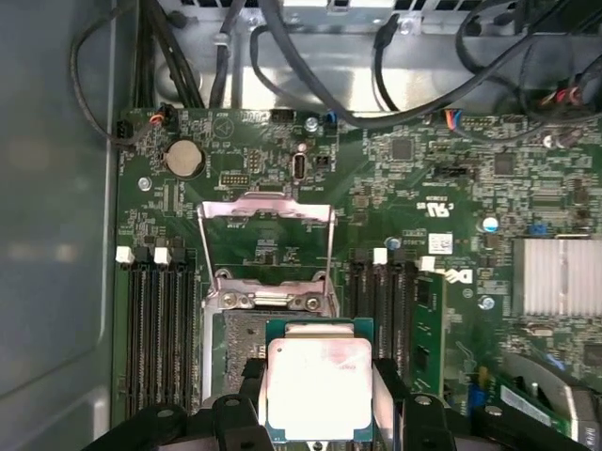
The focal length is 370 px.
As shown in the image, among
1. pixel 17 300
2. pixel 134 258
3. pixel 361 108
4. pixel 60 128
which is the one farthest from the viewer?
pixel 361 108

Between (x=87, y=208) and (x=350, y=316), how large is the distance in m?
0.15

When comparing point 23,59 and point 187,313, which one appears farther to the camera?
point 187,313

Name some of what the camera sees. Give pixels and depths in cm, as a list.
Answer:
- finned heatsink [559, 277]: 19.8 cm
- cpu cover [268, 235]: 21.1 cm

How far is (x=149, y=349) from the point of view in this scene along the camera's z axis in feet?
0.69

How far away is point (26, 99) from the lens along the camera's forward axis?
0.15 meters

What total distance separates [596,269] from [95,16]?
0.30 m

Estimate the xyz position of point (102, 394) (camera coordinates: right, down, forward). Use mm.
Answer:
(-109, 92, 207)

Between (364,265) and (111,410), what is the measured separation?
0.17 meters

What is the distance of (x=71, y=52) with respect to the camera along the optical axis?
0.17m

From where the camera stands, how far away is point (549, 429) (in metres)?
0.10

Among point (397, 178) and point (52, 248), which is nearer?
point (52, 248)

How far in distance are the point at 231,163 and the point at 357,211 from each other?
0.08 m

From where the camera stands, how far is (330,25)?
0.732 ft

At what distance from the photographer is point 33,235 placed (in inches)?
5.97

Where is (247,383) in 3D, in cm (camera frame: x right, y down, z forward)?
(-1.8, 5.4, 13.0)

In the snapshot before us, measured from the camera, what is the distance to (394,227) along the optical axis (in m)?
0.21

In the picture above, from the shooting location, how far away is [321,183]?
0.695 feet
